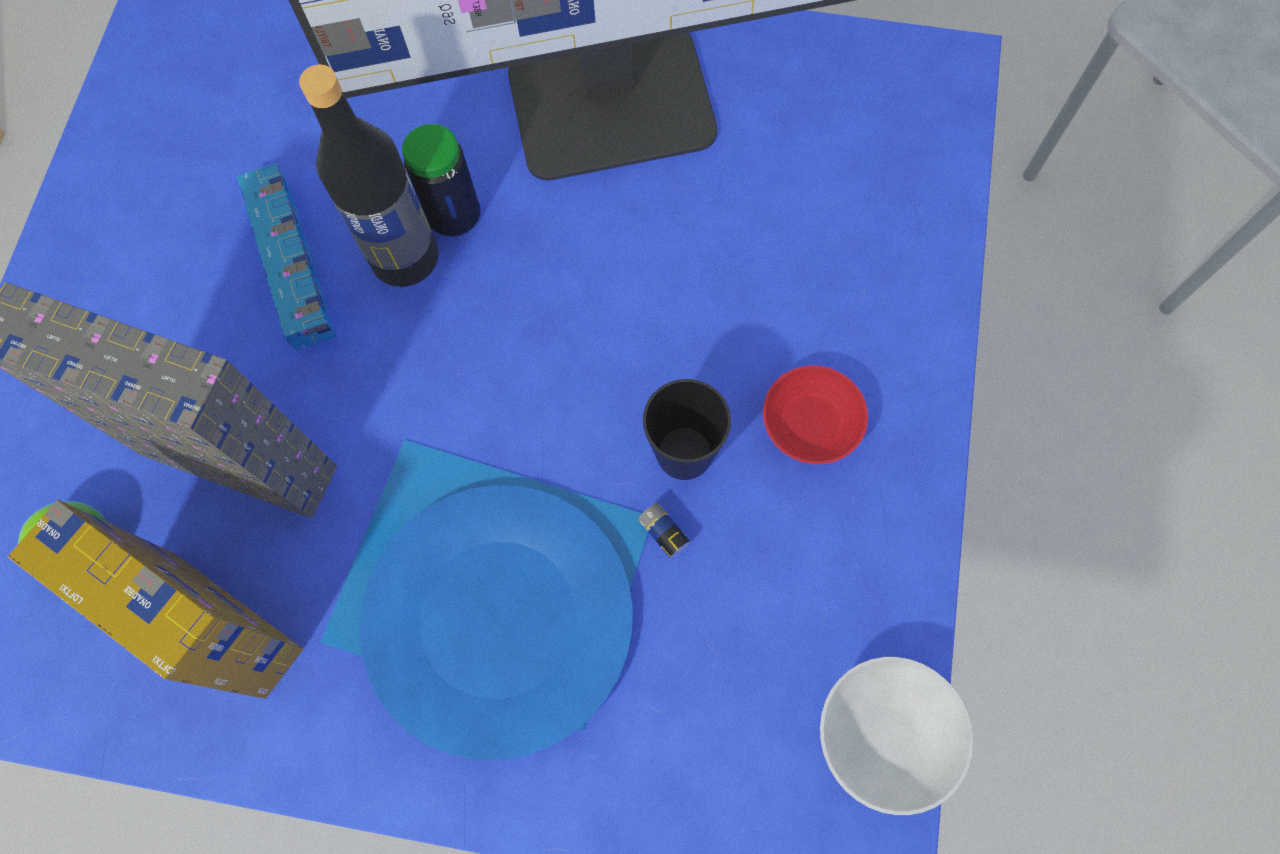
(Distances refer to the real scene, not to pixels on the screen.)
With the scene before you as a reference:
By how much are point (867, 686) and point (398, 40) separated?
0.77 m

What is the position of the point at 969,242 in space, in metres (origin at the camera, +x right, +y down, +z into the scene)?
(0.359, -0.201, 1.123)

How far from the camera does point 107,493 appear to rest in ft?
3.44

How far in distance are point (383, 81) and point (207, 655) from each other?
596 mm

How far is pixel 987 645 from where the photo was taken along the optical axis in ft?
5.97

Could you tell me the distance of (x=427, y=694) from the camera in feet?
3.17

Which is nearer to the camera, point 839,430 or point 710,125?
point 839,430

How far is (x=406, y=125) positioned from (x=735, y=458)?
21.39 inches

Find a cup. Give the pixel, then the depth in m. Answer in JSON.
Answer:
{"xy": [686, 426], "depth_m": 1.053}

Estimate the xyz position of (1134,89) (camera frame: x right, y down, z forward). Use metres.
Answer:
(1.047, -0.715, 2.184)

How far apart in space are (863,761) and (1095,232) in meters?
1.51

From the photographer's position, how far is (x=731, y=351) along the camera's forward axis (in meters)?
1.09

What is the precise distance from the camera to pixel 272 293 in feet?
3.54

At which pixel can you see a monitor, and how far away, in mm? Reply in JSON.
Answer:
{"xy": [555, 93], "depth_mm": 1183}

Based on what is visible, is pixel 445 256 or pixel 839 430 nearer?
pixel 839 430

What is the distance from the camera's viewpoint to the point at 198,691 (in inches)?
38.76

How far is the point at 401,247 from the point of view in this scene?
1045 millimetres

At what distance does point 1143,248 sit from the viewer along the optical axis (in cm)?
206.3

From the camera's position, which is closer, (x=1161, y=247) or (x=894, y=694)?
(x=894, y=694)
